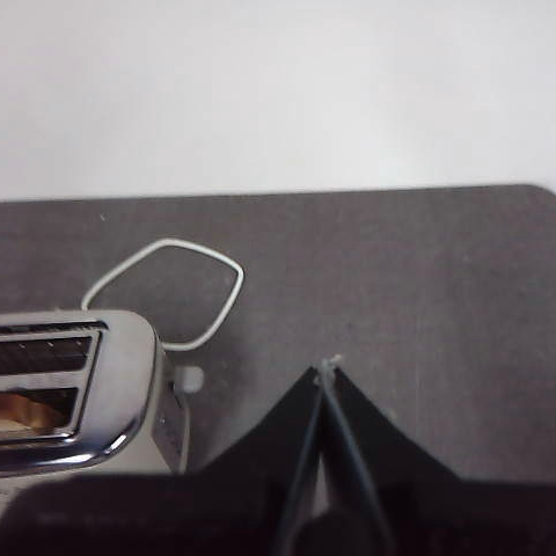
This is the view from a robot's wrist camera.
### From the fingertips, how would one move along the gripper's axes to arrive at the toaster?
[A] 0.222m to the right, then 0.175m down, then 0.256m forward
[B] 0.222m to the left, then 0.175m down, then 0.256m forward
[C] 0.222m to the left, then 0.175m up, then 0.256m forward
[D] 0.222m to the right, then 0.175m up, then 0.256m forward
B

